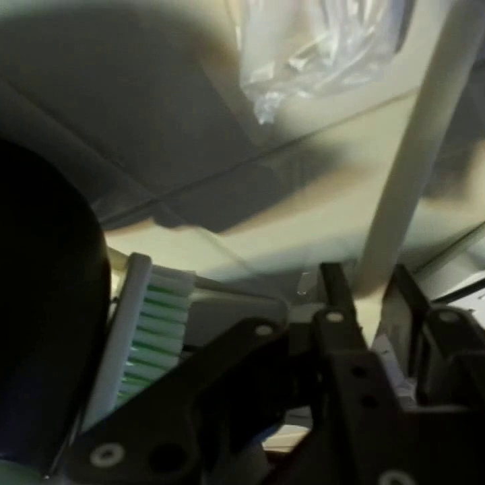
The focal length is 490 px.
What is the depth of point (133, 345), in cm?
18.7
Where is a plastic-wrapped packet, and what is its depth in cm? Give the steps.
Location: (317, 44)
Opposite edges: (240, 61), (389, 61)
Apparent size = 389 - 240 = 149 px
Physical size ~ 4.7 cm
Depth = focal length * physical size / apparent size = 490 * 4.7 / 149 = 15.5 cm
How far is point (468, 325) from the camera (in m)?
0.125
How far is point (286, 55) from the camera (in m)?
0.153
